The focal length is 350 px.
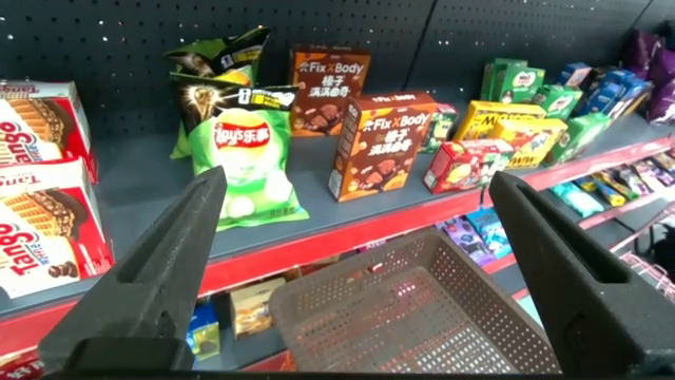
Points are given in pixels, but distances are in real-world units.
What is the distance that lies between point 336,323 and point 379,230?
169 mm

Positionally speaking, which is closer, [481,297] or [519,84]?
[481,297]

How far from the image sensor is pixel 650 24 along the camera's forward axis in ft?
3.88

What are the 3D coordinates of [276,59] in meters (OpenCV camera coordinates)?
(-0.107, -0.237, 0.631)

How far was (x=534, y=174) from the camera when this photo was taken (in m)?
0.75

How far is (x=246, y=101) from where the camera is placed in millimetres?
482

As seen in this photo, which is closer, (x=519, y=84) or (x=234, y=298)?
(x=234, y=298)

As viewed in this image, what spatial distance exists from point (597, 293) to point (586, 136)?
853 millimetres

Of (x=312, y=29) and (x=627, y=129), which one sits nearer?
(x=312, y=29)

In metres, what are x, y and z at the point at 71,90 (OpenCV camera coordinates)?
(-0.324, -0.122, 0.422)

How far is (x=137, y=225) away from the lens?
461 mm

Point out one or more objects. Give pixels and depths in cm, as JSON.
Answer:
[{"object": "basket", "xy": [410, 306], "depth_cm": 62.5}]

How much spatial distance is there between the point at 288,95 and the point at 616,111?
0.95 m

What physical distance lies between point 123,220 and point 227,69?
0.26 meters

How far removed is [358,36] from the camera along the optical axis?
0.68 metres

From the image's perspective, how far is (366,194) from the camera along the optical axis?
1.945 ft

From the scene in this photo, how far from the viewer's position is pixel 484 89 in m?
0.91

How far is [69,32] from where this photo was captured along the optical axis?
0.46 metres
